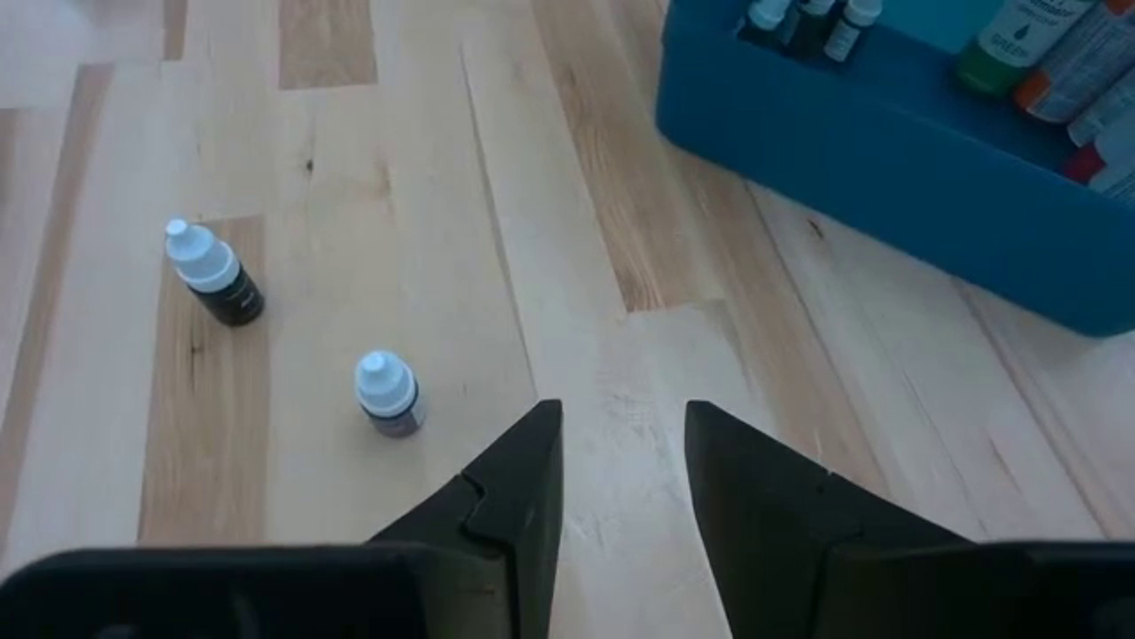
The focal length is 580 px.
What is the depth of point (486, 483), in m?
0.073
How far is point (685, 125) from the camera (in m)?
0.270
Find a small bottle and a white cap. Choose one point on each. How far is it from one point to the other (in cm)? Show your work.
Small bottle: pixel (387, 396), depth ≈ 17.3 cm
White cap: pixel (206, 263), depth ≈ 18.5 cm
Gap in the image plane ≈ 7.5 cm
Depth gap = 18.5 − 17.3 = 1.2 cm
Total distance = √(gap in the image plane² + depth gap²) = √(7.5² + 1.2²) = 7.6 cm
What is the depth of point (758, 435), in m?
0.089
